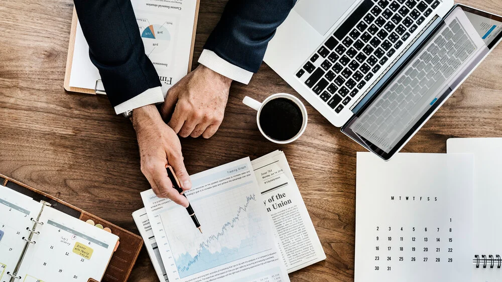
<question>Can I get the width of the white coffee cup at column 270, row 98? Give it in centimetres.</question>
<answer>8.1 cm</answer>
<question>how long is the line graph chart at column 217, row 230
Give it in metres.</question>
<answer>0.173 m</answer>
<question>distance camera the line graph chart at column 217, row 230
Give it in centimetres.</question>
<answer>88.3 cm</answer>
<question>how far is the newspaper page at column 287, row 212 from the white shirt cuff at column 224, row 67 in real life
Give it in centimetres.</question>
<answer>27.2 cm</answer>
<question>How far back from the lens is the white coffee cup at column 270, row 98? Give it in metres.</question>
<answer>0.855 m</answer>
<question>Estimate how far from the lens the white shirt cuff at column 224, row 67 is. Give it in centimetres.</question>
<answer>86.4 cm</answer>
